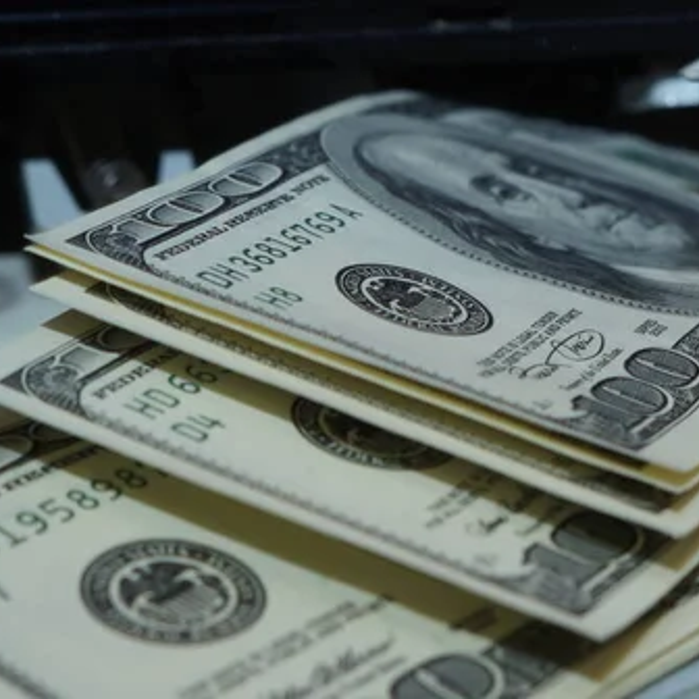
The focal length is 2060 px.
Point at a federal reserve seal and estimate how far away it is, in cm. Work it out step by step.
Position in the image: (171, 591)
Opposite edges: (82, 583), (263, 600)
Size in the image = sqrt((263 - 82)^2 + (600 - 583)^2) = 182 px
Actual size ≈ 1.7 cm
Depth = focal length * actual size / size in the image = 2060 * 1.7 / 182 = 19.2 cm
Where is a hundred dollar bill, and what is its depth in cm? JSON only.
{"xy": [502, 448], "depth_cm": 19.8}
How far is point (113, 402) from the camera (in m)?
0.20
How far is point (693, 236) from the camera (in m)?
0.25
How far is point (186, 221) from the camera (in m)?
0.22
